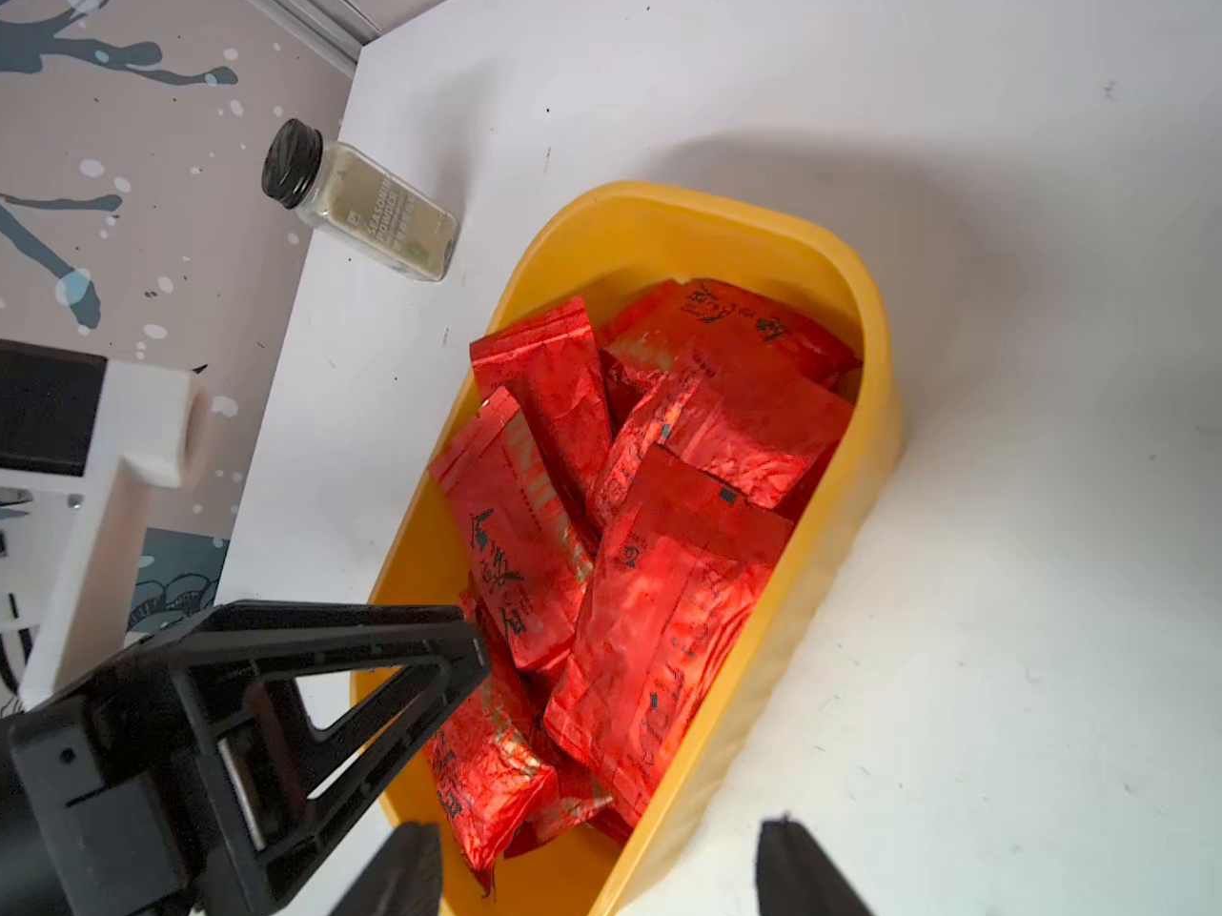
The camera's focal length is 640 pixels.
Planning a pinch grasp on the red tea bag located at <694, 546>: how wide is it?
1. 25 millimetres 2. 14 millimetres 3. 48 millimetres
3.
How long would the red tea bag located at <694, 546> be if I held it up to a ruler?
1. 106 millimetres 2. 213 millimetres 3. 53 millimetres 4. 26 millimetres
1.
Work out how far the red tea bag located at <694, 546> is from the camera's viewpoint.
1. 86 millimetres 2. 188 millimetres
2.
